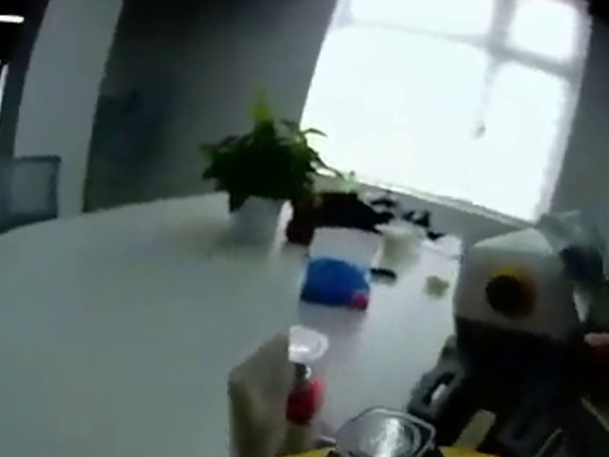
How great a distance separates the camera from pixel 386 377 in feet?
1.498

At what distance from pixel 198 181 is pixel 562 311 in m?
2.749

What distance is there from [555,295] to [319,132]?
109.2 centimetres

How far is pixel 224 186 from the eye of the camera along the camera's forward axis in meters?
0.975

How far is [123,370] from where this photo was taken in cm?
38.5

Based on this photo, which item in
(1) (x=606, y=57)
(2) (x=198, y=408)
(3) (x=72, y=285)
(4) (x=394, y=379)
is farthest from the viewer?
(1) (x=606, y=57)

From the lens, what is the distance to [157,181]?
9.202 ft

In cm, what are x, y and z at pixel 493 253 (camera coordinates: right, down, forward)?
(9.7, 1.0, 16.8)

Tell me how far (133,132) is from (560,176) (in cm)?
320.1

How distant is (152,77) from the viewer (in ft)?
8.898

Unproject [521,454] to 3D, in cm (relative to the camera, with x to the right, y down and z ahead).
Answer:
(9.5, 9.9, 11.7)

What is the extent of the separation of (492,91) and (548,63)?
17.78 inches

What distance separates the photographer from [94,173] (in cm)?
299.8

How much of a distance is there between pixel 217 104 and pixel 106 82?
1373 mm

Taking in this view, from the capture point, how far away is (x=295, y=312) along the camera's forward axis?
2.016 feet

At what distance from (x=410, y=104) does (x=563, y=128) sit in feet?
3.237

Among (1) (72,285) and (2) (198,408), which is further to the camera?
(1) (72,285)

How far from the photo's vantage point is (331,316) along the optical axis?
62.2 cm

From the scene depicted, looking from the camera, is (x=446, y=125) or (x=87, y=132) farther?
(x=87, y=132)

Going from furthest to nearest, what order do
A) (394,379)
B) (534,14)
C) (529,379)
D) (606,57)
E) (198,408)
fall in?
(534,14) > (606,57) > (394,379) > (198,408) > (529,379)

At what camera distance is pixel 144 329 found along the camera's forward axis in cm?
48.4

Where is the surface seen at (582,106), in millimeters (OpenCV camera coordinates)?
(1626, -861, 1663)
